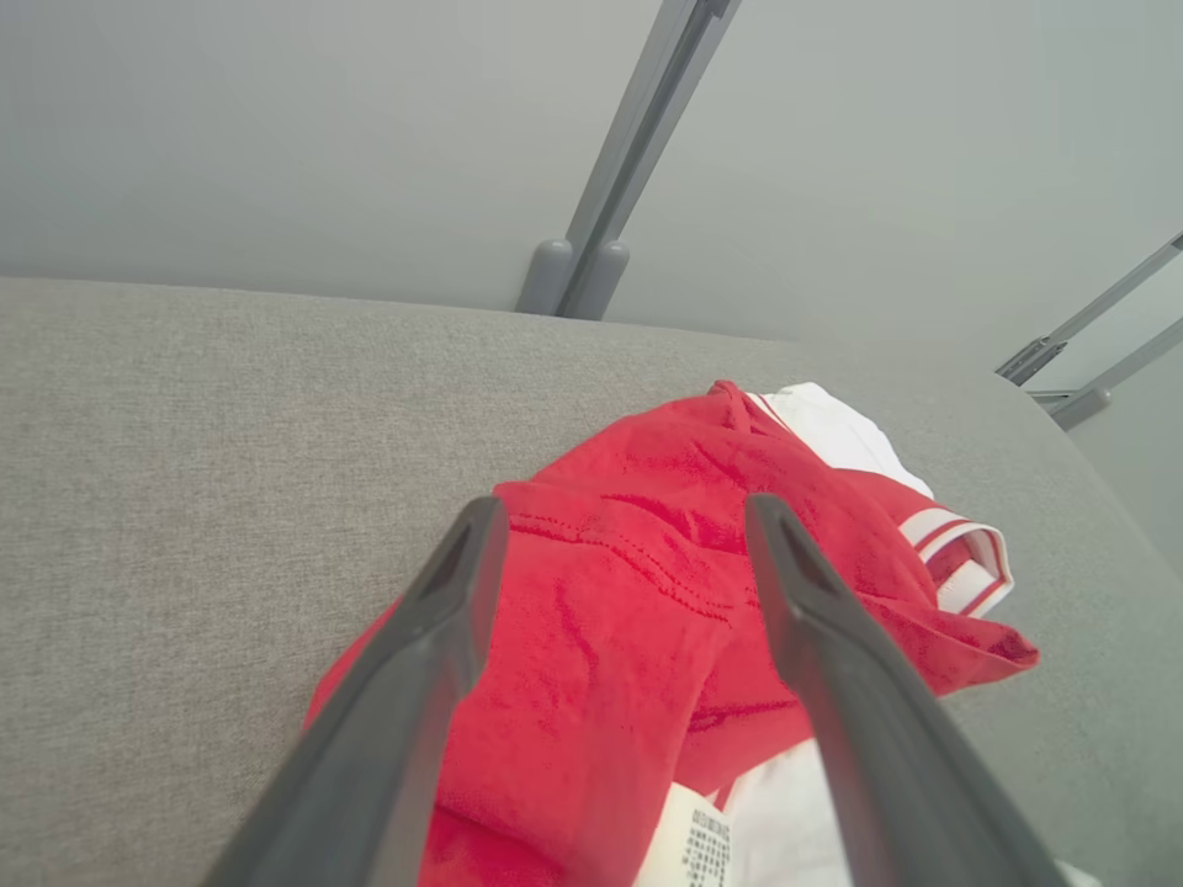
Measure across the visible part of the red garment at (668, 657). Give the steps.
True size ≈ 14.1 cm
Endpoints: (560, 458), (734, 777)
Size in pixels = √((734 - 560)² + (777 - 458)²) = 363 px
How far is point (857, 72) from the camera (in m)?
0.568
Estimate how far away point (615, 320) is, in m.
0.762
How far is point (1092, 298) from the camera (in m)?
1.094
